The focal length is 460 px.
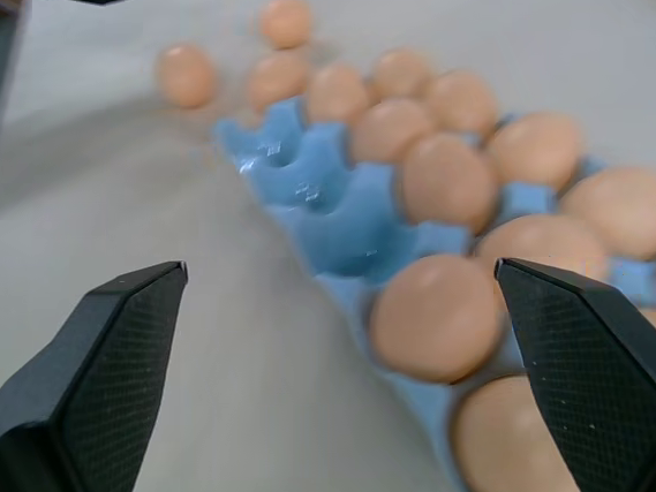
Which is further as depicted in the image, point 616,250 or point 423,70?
point 423,70

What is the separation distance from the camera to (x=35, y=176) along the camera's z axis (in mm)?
276

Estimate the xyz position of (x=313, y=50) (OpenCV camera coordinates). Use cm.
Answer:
(-1.3, -16.9, 38.8)

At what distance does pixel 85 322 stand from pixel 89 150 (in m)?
0.267

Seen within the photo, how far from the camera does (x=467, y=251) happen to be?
0.585 feet

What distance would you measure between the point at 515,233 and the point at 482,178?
3.3 centimetres

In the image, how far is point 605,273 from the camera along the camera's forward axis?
0.159 m

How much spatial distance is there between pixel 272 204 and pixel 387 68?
0.390 feet

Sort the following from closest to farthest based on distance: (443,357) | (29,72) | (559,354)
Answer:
(559,354), (443,357), (29,72)

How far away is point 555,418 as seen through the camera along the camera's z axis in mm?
81

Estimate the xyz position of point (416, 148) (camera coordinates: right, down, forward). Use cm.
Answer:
(4.0, -4.4, 20.5)

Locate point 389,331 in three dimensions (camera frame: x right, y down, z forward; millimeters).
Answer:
(21, 29, 155)

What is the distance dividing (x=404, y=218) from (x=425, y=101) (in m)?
0.081

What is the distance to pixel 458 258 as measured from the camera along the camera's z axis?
0.509 ft

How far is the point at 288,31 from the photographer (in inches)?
14.68

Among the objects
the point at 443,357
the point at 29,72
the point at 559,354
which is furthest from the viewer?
the point at 29,72

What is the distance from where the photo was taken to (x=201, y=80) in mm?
313

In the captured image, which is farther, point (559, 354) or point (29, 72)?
point (29, 72)

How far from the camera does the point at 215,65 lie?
37.2cm

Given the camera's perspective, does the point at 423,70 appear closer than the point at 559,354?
No

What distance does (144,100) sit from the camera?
13.26 inches

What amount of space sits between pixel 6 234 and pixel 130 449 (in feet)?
0.740

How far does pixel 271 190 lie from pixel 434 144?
79 mm
